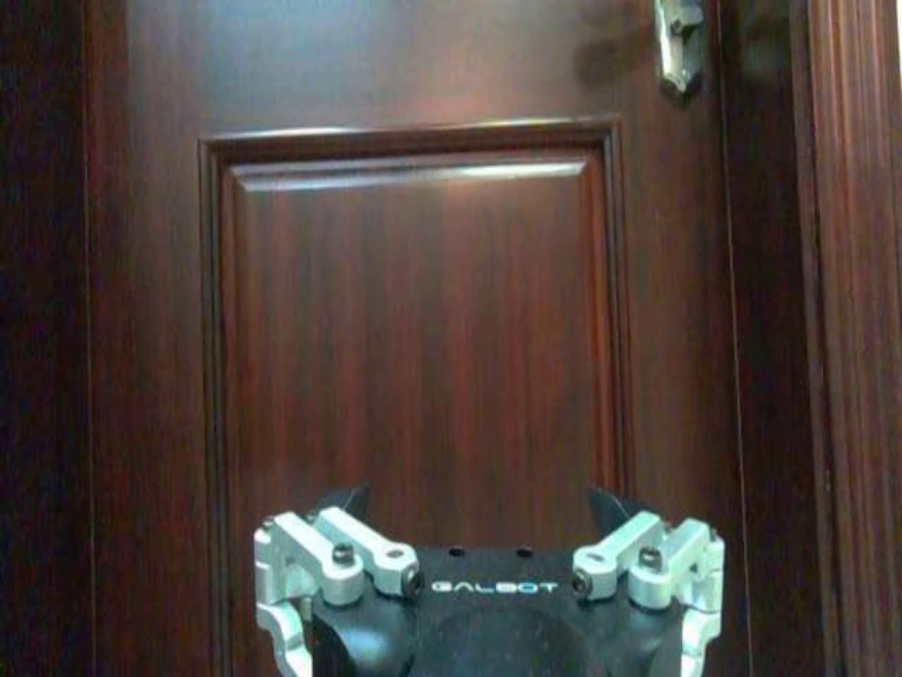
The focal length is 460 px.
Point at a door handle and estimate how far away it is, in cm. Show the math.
Location: (684, 45)
Opposite edges: (658, 47), (702, 47)
Apparent size = 702 - 658 = 44 px
Real size ≈ 4.6 cm
Distance = focal length · real size / apparent size = 460 · 4.6 / 44 = 48.1 cm
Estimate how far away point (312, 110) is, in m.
0.48
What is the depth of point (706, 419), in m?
0.48
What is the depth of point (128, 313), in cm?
46.1
